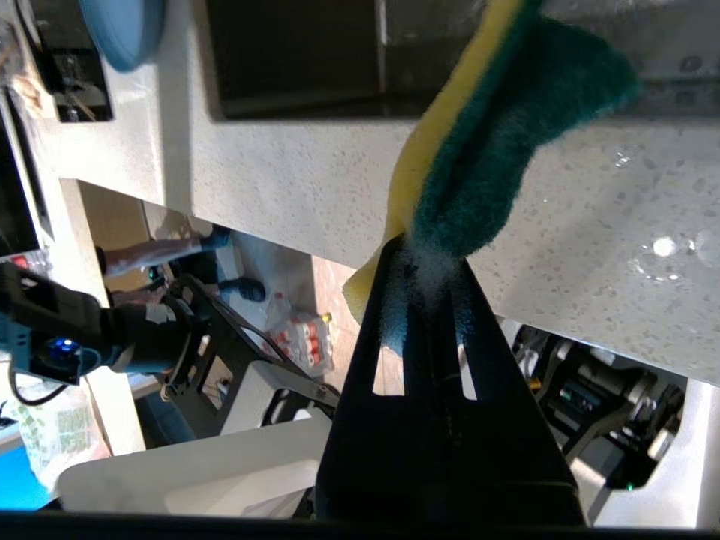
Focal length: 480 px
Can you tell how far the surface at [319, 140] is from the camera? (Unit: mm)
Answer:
333 millimetres.
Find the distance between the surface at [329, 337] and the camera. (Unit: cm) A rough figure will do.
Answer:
205 centimetres.
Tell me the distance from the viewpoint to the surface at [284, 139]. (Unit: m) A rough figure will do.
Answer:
0.36 metres.
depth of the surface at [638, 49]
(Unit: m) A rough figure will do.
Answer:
0.35 metres.
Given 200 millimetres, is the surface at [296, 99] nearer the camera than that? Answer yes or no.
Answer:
No.
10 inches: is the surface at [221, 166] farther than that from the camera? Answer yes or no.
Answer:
Yes.
